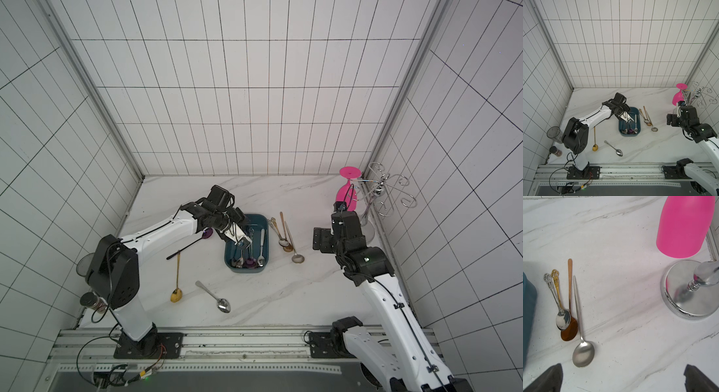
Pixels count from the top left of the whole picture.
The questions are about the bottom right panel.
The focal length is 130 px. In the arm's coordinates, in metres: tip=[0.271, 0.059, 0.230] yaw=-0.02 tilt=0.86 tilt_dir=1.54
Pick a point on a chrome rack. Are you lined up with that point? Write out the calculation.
Chrome rack: at (693, 299)
Spot straight below the gripper: (621, 362)
Gap right in the image ~ 0.172 m
Gap up in the image ~ 0.131 m
Image right, in the arm's axes = (cos(yaw), sin(yaw)) = (cos(-0.02), sin(-0.02)) = (1.000, -0.020)
Image up, in the arm's axes = (-sin(yaw), cos(yaw)) = (0.020, 1.000)
Move = gap right * image right + gap up * image up = 0.172 * (1.000, -0.020) + 0.131 * (0.020, 1.000) = (0.175, 0.128) m
New position = tip + move = (0.271, 0.059) + (0.175, 0.128) = (0.446, 0.187) m
Length of the move = sqrt(0.175**2 + 0.128**2) = 0.217 m
Lined up (within 0.02 m)? 0.217 >= 0.02, so no
